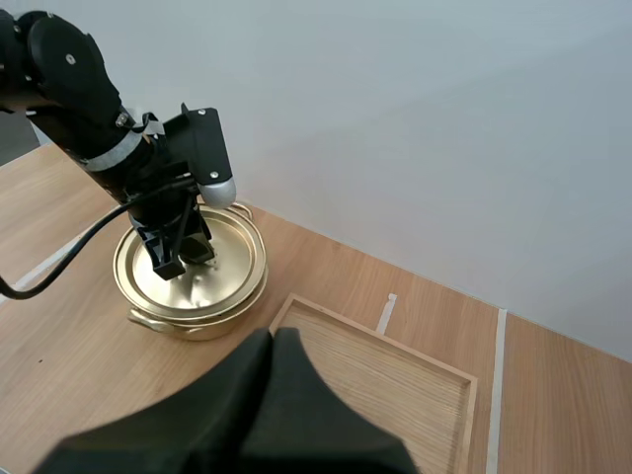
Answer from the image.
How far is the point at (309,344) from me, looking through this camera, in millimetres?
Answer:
The point at (309,344) sits about 484 mm away.
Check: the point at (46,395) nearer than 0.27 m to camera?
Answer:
nope
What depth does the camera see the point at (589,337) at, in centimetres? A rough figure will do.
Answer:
55 cm, roughly.
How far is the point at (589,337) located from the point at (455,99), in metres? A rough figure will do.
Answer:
0.40 m or so.
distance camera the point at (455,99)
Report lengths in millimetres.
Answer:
The depth is 418 mm.
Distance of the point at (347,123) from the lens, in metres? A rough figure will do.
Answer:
Around 0.49 m.
